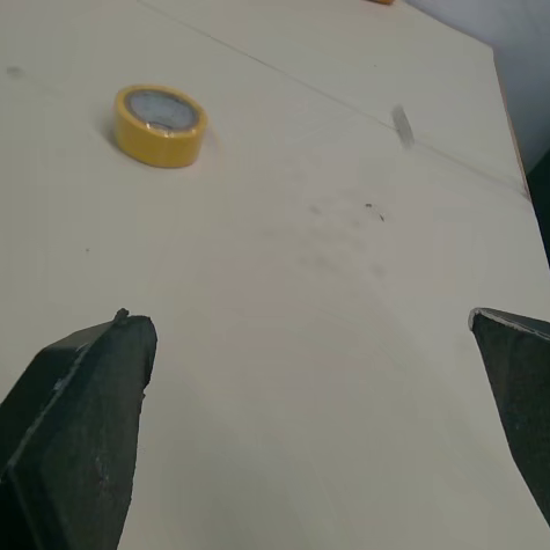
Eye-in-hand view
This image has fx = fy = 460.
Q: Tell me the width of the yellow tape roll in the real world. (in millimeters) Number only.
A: 43
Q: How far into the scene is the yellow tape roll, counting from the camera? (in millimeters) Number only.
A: 234
